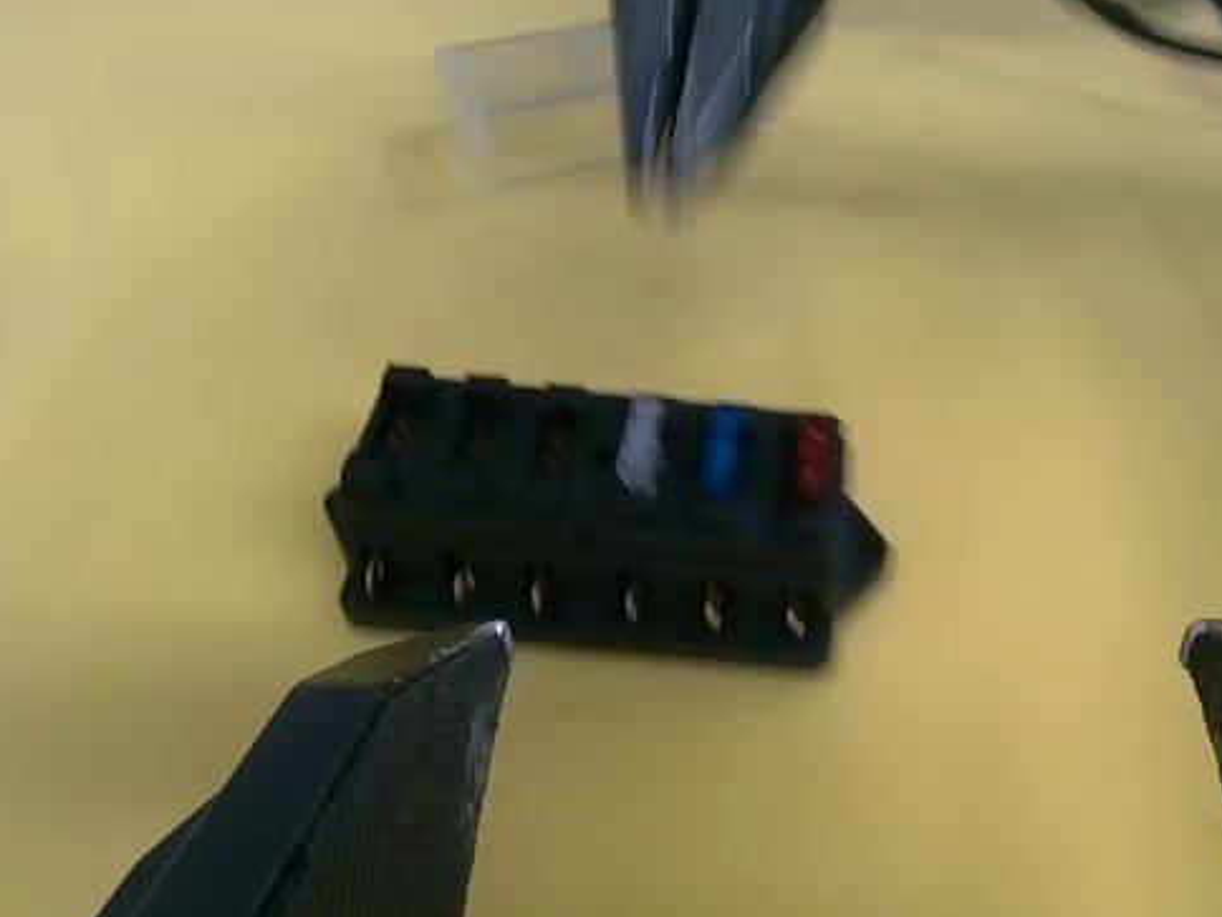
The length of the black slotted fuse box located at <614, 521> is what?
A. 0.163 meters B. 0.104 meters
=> B
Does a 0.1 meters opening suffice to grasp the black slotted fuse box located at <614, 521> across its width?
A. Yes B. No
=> A
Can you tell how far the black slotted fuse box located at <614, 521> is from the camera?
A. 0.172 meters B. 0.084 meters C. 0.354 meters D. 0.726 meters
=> A
